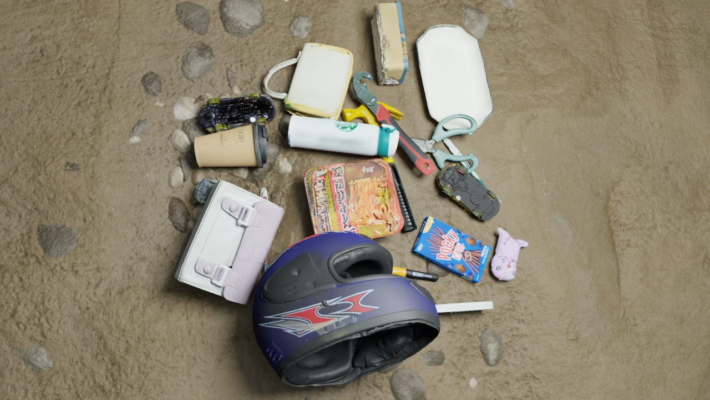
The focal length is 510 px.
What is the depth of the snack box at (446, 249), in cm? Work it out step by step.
Edges: (419, 233), (485, 266)
True span ≈ 15.9 cm
Apparent span = √((485 − 419)² + (266 − 233)²) = 74 px
Depth = focal length × true span ÷ apparent span = 510 × 15.9 ÷ 74 = 109.6 cm
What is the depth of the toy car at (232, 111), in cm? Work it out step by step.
Edges: (199, 118), (274, 104)
True span ≈ 15.9 cm
Apparent span = √((274 − 199)² + (118 − 104)²) = 76 px
Depth = focal length × true span ÷ apparent span = 510 × 15.9 ÷ 76 = 106.7 cm
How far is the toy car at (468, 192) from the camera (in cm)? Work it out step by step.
Edges: (441, 169), (494, 216)
True span ≈ 15.5 cm
Apparent span = √((494 − 441)² + (216 − 169)²) = 71 px
Depth = focal length × true span ÷ apparent span = 510 × 15.5 ÷ 71 = 111.3 cm
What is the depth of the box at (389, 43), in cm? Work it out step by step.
Edges: (385, 3), (394, 84)
True span ≈ 18.4 cm
Apparent span = √((394 − 385)² + (84 − 3)²) = 81 px
Depth = focal length × true span ÷ apparent span = 510 × 18.4 ÷ 81 = 115.9 cm
